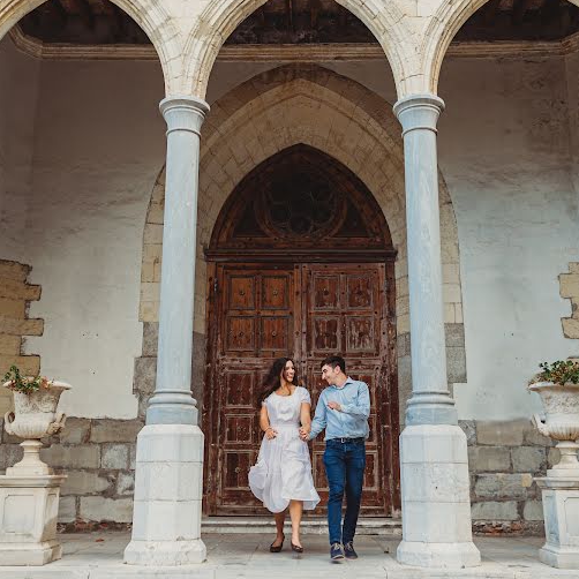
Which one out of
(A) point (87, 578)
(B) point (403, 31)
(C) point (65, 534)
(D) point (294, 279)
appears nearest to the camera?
(A) point (87, 578)

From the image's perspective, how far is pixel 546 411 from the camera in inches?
225

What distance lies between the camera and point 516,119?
27.5 ft

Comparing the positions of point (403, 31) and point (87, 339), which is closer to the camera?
point (403, 31)

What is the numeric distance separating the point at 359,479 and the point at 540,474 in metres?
2.84

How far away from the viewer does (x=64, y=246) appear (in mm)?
8228

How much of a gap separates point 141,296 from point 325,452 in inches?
129

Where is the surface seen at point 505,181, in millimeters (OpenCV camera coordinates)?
(2376, -1185, 8248)

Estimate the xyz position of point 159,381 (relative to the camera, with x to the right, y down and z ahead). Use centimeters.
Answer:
(-96, 68, 564)

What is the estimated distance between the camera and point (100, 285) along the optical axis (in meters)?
8.12

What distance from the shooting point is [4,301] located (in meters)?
7.94

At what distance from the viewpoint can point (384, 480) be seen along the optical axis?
319 inches

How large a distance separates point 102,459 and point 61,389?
2.18m

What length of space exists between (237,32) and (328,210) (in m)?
2.26

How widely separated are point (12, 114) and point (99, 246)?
1756 mm

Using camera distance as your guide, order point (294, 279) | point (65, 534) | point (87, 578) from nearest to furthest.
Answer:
point (87, 578) → point (65, 534) → point (294, 279)

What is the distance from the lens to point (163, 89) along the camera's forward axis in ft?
28.2

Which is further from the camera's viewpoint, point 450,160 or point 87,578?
point 450,160

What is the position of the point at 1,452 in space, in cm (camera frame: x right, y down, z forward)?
(-288, 163, 765)

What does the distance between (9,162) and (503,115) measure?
548cm

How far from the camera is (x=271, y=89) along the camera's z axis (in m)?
8.48

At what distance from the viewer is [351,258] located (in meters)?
8.66

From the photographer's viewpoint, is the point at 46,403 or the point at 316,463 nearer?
the point at 46,403
